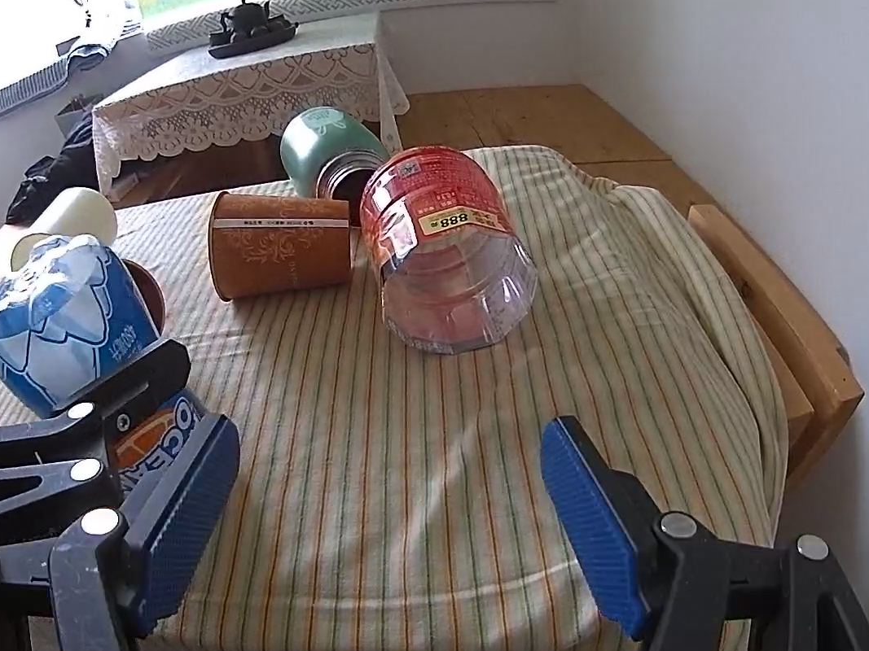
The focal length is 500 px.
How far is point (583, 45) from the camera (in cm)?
153.7
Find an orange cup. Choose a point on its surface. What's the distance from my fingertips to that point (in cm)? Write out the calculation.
Where the fingertips would meet: pixel (392, 427), depth ≈ 12.9 cm
Orange cup: pixel (280, 253), depth ≈ 29.7 cm
Forward = object depth − fingertip depth = 29.7 − 12.9 = 16.8 cm
Right of the fingertips ≈ -6.5 cm
Down from the fingertips ≈ -5.8 cm
Total distance = √(forward² + right² + down²) = √(16.8² + (-6.5)² + (-5.8)²) = 18.9 cm
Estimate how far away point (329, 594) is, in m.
0.17
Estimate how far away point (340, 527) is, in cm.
19.5
